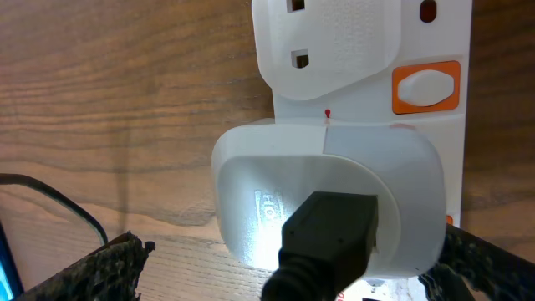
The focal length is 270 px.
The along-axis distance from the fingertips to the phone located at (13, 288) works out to 12 centimetres.
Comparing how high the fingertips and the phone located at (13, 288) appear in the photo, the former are higher.
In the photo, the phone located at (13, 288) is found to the left of the gripper.
